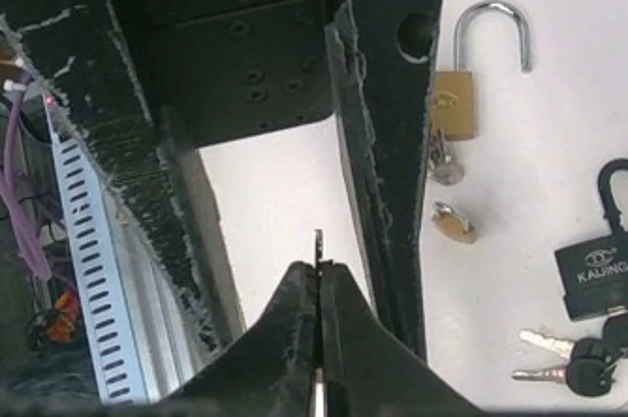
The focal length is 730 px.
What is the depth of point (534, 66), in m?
0.54
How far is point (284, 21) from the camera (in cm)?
16.1
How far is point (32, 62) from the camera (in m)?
0.13
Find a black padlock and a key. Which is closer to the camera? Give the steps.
Black padlock: at (602, 269), depth ≈ 47.4 cm
Key: at (444, 166), depth ≈ 53.5 cm
Depths: 47.4 < 53.5
Answer: black padlock
